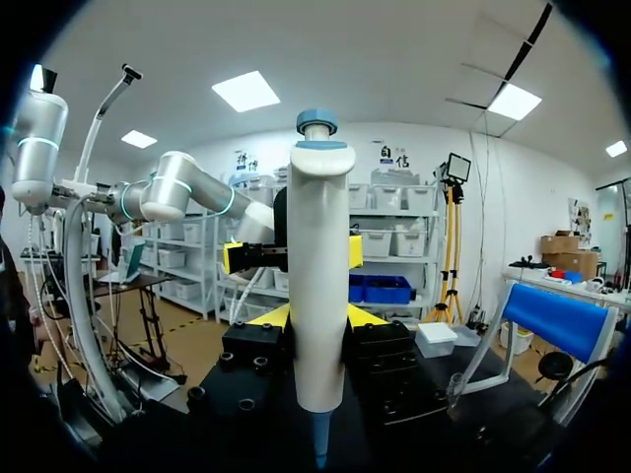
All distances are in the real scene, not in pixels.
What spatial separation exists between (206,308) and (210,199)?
2279mm

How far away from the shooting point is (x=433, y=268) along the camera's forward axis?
203.6 cm

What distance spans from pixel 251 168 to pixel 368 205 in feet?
5.663

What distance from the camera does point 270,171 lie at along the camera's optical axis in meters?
2.665

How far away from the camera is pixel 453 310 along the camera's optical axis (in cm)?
200.0

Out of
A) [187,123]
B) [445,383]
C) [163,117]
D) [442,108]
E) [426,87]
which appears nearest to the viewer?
[445,383]

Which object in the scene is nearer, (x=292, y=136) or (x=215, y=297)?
(x=215, y=297)

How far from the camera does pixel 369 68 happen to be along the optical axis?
1455mm

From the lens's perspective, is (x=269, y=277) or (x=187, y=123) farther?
(x=187, y=123)

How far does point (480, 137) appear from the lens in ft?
6.741

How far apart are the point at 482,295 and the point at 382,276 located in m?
1.459

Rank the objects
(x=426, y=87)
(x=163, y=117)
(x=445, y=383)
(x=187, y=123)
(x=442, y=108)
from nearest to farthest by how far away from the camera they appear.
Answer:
(x=445, y=383)
(x=426, y=87)
(x=442, y=108)
(x=163, y=117)
(x=187, y=123)

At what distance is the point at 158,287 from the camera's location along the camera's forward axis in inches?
98.10

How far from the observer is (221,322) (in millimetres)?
2176

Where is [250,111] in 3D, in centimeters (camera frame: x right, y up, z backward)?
(-87.6, 151.0, -223.8)

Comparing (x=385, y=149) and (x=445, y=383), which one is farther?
(x=385, y=149)

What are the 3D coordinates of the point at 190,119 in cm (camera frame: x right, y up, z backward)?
(-181.5, 155.8, -220.8)

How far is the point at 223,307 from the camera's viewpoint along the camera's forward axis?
2.342m

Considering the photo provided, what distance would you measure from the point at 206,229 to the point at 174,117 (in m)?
1.691

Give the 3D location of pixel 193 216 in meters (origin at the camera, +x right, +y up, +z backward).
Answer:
(-1.730, 0.193, -2.482)

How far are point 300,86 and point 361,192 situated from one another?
130.3cm

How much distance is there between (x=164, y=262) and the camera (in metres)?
2.408

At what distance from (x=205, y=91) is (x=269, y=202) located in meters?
1.536
